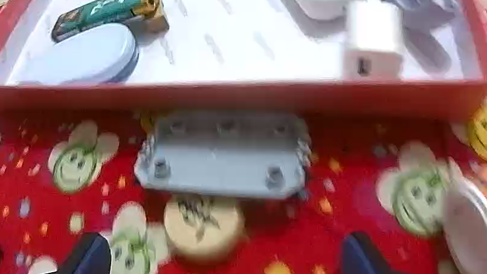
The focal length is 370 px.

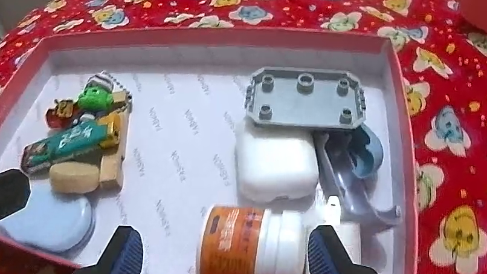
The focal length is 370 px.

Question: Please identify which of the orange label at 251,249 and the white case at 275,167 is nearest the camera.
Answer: orange label

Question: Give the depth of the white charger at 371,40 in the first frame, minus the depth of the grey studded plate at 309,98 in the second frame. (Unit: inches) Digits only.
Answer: -2.9

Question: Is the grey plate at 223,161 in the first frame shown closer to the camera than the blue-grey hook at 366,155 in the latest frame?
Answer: Yes.

